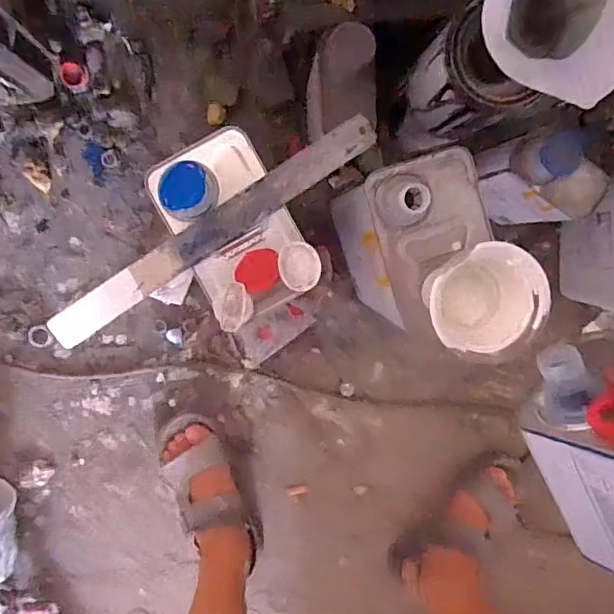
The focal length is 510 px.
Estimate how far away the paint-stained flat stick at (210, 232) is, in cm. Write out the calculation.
Opposite edges: (52, 338), (372, 126)
Actual size ~ 35.1 cm
Size in the image = sqrt((372 - 52)**2 + (338 - 126)**2) = 384 px
Depth = focal length * actual size / size in the image = 510 * 35.1 / 384 = 46.6 cm
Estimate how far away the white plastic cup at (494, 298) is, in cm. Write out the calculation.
Opposite edges: (433, 328), (543, 268)
Actual size ~ 10.1 cm
Size in the image = sqrt((543 - 433)**2 + (328 - 268)**2) = 125 px
Depth = focal length * actual size / size in the image = 510 * 10.1 / 125 = 41.2 cm
